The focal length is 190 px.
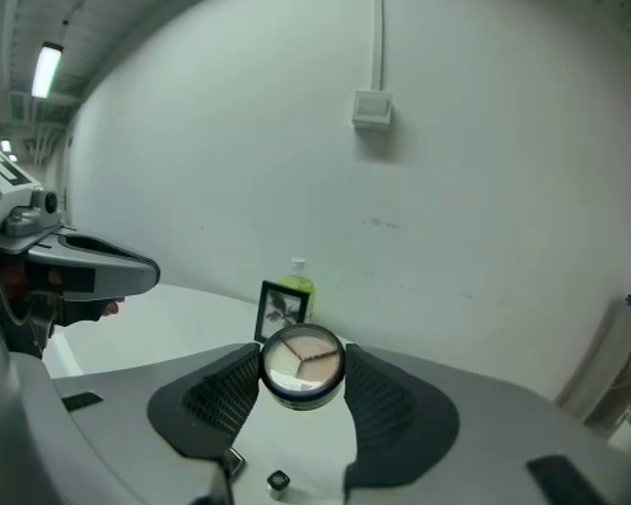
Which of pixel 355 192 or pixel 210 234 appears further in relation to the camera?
pixel 210 234

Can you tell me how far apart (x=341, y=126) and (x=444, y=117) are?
0.265 m

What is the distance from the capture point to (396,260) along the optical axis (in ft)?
1.542

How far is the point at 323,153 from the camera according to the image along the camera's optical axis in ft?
1.559

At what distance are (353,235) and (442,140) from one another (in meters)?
0.331

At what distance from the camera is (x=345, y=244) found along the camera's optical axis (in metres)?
0.500

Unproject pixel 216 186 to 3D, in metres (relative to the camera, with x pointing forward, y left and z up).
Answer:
(0.585, 0.330, 0.224)

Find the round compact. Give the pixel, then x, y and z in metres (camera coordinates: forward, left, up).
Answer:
[302, 366], at (0.094, 0.007, -0.061)

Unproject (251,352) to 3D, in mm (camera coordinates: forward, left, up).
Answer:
(87, 32, -50)

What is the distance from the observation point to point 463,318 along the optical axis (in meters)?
0.439

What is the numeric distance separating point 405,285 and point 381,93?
475 millimetres

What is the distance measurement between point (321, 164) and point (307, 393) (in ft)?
1.640

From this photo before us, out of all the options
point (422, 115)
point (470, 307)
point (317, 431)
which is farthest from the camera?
point (470, 307)

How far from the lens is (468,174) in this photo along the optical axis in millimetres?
386

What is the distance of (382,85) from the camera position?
400 mm

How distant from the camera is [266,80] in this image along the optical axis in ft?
1.564

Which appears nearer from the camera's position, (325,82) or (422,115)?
(422,115)

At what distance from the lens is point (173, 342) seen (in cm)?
36.2
